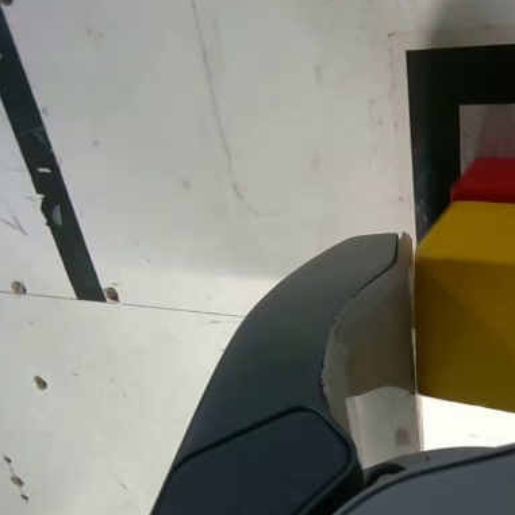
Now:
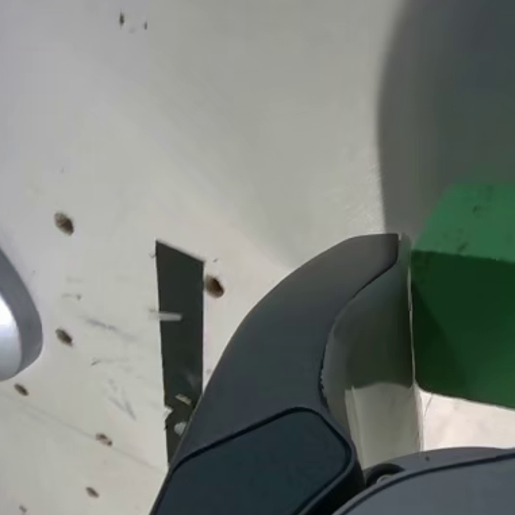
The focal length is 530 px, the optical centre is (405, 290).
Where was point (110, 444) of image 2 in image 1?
[24, 290]
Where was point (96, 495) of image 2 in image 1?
[45, 385]
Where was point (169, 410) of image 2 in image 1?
[41, 195]
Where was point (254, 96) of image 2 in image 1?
out of view
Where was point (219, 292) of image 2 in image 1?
out of view
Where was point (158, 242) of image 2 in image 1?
out of view
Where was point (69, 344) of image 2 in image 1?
out of view
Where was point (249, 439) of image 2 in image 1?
on the gripper
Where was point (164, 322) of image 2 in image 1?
out of view
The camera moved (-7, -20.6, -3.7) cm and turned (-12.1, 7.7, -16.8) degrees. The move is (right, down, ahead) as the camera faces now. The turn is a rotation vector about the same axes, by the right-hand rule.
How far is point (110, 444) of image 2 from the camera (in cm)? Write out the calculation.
In image 1: (24, 290)
Lens distortion: too large to triangulate
Estimated depth: about 28.3 cm
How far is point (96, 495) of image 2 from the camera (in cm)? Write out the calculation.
In image 1: (45, 385)
Lens distortion: too large to triangulate
Estimated depth: about 32.3 cm
